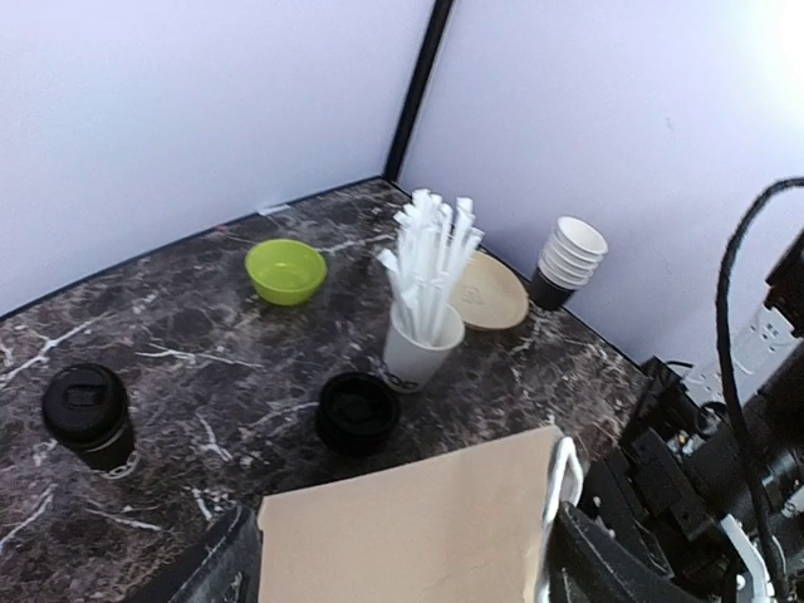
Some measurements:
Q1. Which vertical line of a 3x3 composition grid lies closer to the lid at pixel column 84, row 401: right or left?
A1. Left

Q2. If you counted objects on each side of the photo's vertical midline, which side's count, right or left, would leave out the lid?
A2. Right

